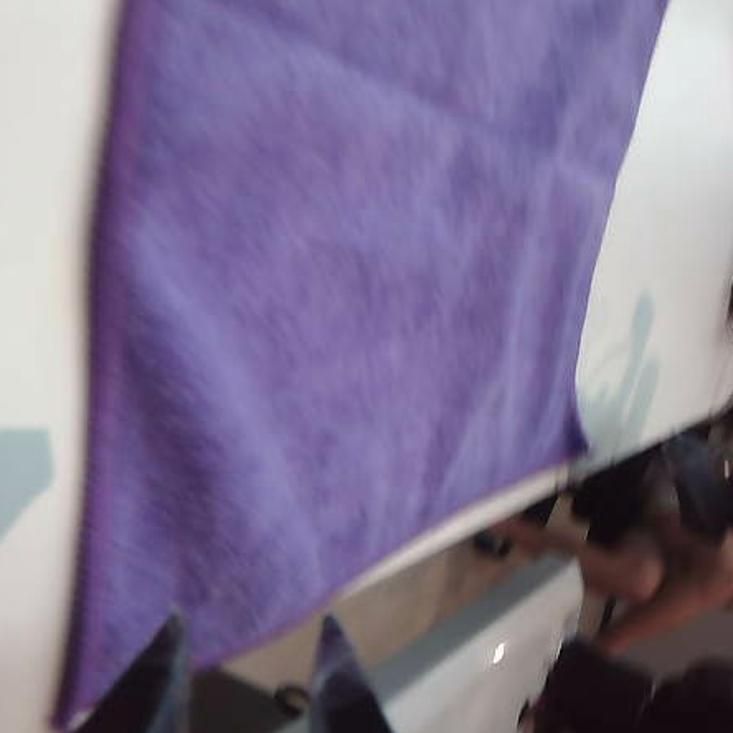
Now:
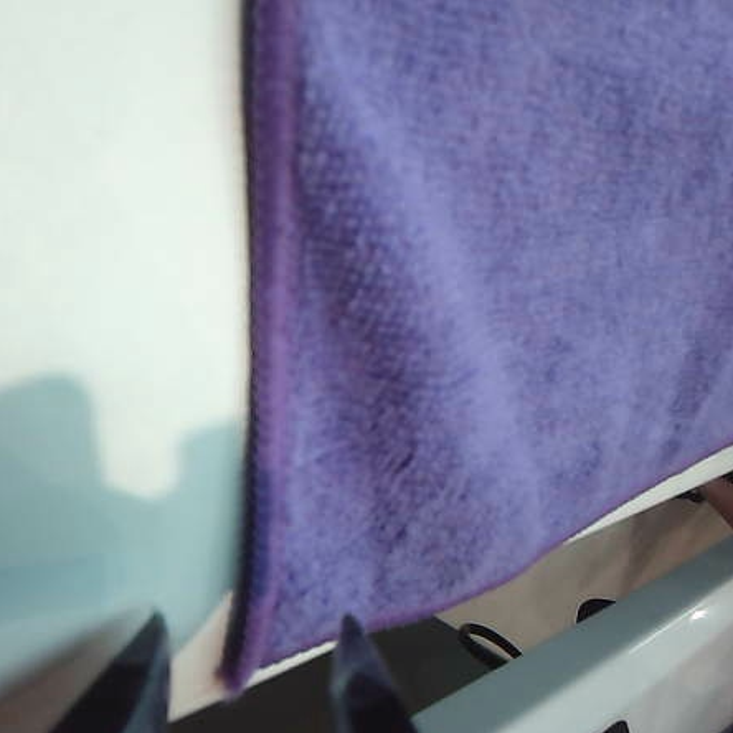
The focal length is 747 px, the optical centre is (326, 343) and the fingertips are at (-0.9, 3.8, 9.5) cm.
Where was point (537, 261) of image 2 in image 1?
[306, 380]
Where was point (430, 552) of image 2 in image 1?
[228, 607]
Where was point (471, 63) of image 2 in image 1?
[250, 253]
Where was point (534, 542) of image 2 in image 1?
[314, 593]
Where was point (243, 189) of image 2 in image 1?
[85, 353]
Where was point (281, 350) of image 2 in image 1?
[109, 460]
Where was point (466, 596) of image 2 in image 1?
[260, 644]
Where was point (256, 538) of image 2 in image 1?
[84, 604]
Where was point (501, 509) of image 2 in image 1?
[285, 568]
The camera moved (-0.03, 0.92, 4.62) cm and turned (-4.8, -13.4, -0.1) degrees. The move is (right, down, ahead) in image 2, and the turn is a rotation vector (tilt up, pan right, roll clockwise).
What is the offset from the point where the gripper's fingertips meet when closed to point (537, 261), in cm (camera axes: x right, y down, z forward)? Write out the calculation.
Match in image 1: (306, 380)
Lens distortion: small
With the camera's turn undone = (306, 380) rotated by (4.8, 13.4, 0.1) degrees = (483, 317)
Disparity in y = 317 - 261 = 56 px
Pixels from centre = 317 - 343 = -26 px
Depth = (focal length * move down - pixels from centre * move ahead) / disparity = (747 * 0.92 - (-26) * 4.62) / 56 = (687.24 - (-120.12)) / 56 = 807.36 / 56 = 14.4 cm
Right of the camera = (x - centre x) * depth / focal length = (537 - 326) * 14.4 / 747 = 4.1 cm
Down from the camera = (y - centre y) * depth / focal length = (261 - 343) * 14.4 / 747 = -1.6 cm
From the fingertips = (right, down, depth) - fingertips = (4.1, -1.6, 14.4) - (-0.9, 3.8, 9.5) = (5.0, -5.4, 4.9) cm
Would the fingertips close on that exact spot? no
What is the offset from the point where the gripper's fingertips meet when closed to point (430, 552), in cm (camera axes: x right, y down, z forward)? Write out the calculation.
Match in image 1: (228, 607)
Lens distortion: small
With the camera's turn undone = (228, 607) rotated by (4.8, 13.4, 0.1) degrees = (404, 538)
Disparity in x = 404 - 430 = -26 px
Pixels from centre = 404 - 326 = 78 px
Depth = (focal length * move right - pixels from centre * move ahead) / disparity = (747 * (-0.03) - 78 * 4.62) / (-26) = (-22.41 - 360.36) / (-26) = -382.77 / (-26) = 14.7 cm
Right of the camera = (x - centre x) * depth / focal length = (430 - 326) * 14.7 / 747 = 2.0 cm
Down from the camera = (y - centre y) * depth / focal length = (552 - 343) * 14.7 / 747 = 4.1 cm
From the fingertips = (right, down, depth) - fingertips = (2.0, 4.1, 14.7) - (-0.9, 3.8, 9.5) = (2.9, 0.3, 5.2) cm
Would the fingertips close on that exact spot? no
